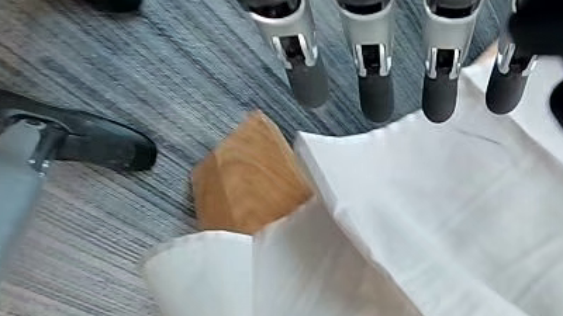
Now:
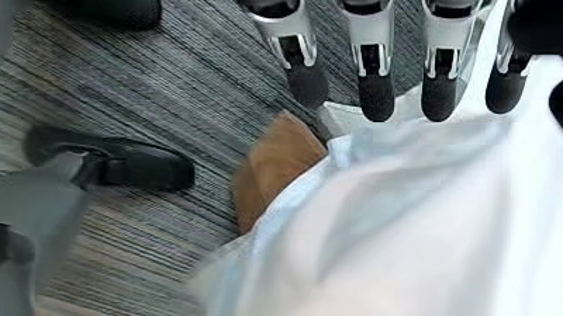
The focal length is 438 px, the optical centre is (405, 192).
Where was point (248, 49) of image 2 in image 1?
[229, 45]
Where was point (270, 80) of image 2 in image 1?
[248, 79]
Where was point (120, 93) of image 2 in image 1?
[85, 70]
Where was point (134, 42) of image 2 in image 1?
[109, 22]
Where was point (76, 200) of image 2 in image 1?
[33, 188]
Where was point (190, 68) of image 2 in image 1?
[166, 55]
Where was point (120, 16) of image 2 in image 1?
out of view
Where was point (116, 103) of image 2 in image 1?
[79, 80]
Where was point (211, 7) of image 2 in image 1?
out of view
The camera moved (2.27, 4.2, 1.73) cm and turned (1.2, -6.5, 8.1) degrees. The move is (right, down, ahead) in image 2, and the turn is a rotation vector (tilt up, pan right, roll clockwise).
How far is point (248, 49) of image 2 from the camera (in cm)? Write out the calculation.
Match in image 1: (229, 45)
Lens distortion: small
Corrected for the turn = (229, 45) rotated by (-1.2, 6.5, -8.1) degrees = (268, 82)
Parallax in y = 82 - 49 = 33 px
Pixels from centre = 82 - 192 = -110 px
Depth = (focal length * move down - pixels from centre * move ahead) / parallax = (438 * 4.2 - (-110) * 1.73) / 33 = (1839.6 - (-190.3)) / 33 = 2029.9 / 33 = 61.5 cm
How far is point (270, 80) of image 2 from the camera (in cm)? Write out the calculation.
Match in image 1: (248, 79)
Lens distortion: small
Corrected for the turn = (248, 79) rotated by (-1.2, 6.5, -8.1) degrees = (290, 111)
Parallax in y = 111 - 80 = 31 px
Pixels from centre = 111 - 192 = -81 px
Depth = (focal length * move down - pixels from centre * move ahead) / parallax = (438 * 4.2 - (-81) * 1.73) / 31 = (1839.6 - (-140.13)) / 31 = 1979.73 / 31 = 63.9 cm
